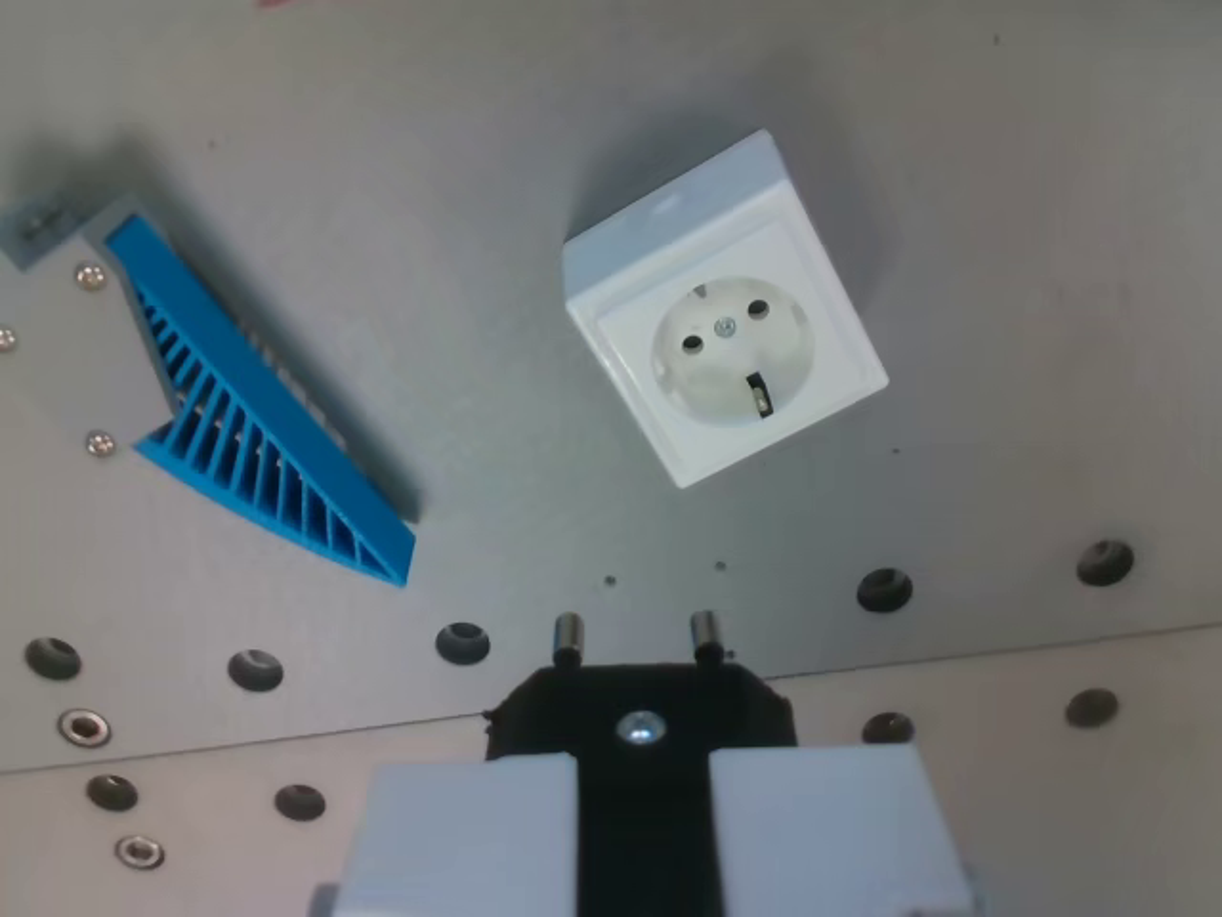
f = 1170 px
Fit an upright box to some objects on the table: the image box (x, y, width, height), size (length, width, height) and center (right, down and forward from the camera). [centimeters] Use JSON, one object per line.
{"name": "white power socket", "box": [563, 132, 325, 355], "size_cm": [6.1, 5.9, 4.8], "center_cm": [2.8, -4.0, 30.3]}

